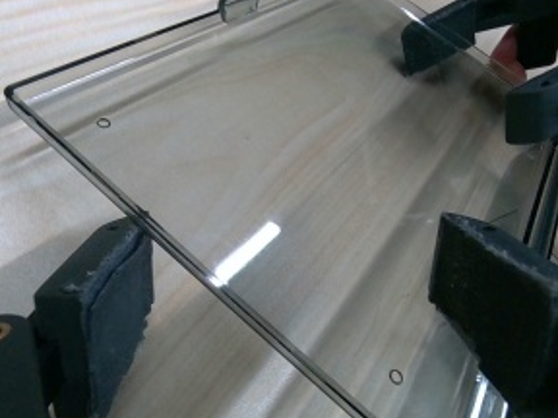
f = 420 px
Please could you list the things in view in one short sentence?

There is a clear plastic lid-like piece, dark gripper jaws and a light wood-grain surface.

What's the distance to point <72, 380> from the camera position in cm?

~6.1 centimetres.

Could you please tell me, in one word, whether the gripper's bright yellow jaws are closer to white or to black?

Black

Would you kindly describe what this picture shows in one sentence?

A large transparent plastic lid or shallow cover lies above a pale wood-grain surface, with dark gripper jaws around it.

